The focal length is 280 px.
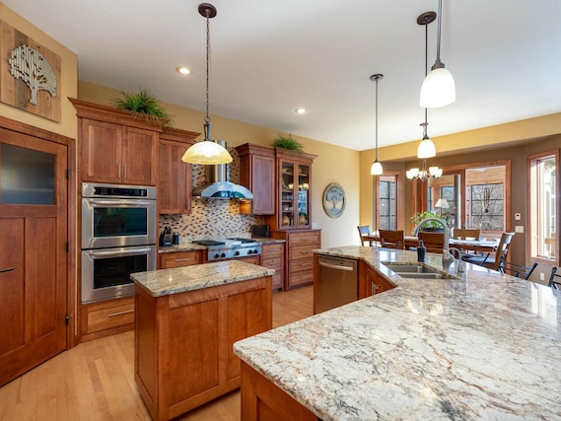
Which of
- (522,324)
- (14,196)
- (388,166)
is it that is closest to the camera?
(522,324)

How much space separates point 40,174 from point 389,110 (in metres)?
4.33

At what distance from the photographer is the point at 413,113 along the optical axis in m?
4.36

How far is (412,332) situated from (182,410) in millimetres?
1536

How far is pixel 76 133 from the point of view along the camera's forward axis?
2763mm

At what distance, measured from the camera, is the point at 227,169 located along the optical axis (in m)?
4.14

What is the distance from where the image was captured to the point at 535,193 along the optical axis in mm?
4996

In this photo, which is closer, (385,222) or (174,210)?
(174,210)

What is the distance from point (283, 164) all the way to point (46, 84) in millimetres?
3312

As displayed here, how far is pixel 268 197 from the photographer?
4.71m

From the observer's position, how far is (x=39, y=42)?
7.79 feet

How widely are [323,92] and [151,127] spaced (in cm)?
216

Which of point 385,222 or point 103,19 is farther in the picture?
point 385,222

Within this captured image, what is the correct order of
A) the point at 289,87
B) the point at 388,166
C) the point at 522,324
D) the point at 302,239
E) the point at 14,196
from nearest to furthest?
the point at 522,324 < the point at 14,196 < the point at 289,87 < the point at 302,239 < the point at 388,166

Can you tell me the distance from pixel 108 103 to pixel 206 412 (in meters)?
3.47

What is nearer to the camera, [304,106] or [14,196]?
[14,196]

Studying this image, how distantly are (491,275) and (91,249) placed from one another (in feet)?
11.5

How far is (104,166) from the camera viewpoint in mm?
2908

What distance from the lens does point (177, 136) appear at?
365cm

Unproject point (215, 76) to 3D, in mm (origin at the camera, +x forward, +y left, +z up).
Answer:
(3180, 744, 1530)

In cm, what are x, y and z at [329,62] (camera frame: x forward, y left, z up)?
(289, -51, 152)

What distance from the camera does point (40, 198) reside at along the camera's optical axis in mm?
2446

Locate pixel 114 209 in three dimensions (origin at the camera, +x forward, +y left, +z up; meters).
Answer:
(2.94, 1.76, 0.01)
